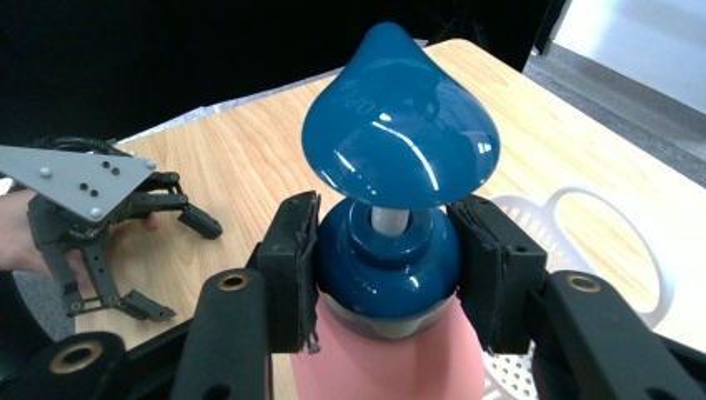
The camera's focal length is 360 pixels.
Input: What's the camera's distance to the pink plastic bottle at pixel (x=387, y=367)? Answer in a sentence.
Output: The z-distance from the camera to the pink plastic bottle at pixel (x=387, y=367) is 8.5 centimeters.
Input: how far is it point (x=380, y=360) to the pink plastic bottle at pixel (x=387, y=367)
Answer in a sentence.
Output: The vector from point (x=380, y=360) to the pink plastic bottle at pixel (x=387, y=367) has a length of 0.2 centimeters.
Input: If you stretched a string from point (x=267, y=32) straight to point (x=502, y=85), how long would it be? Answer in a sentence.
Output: The Euclidean distance from point (x=267, y=32) to point (x=502, y=85) measures 96.5 centimeters.
